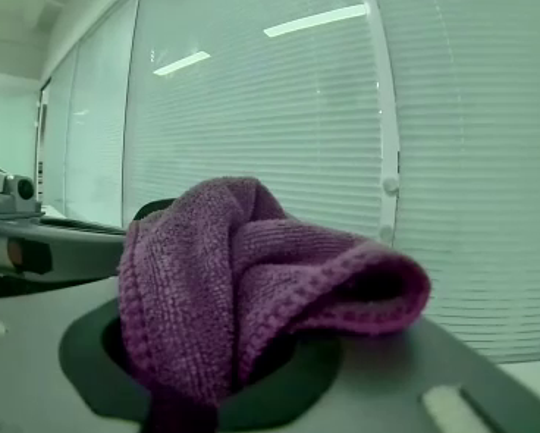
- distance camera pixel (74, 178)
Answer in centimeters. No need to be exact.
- around 132 cm
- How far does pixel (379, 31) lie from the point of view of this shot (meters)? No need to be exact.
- around 0.44 m
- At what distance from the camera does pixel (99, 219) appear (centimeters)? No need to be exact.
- around 116 cm
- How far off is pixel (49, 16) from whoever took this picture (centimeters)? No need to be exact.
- around 135 cm
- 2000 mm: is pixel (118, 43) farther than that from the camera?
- nope
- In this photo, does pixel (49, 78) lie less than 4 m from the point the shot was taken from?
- yep
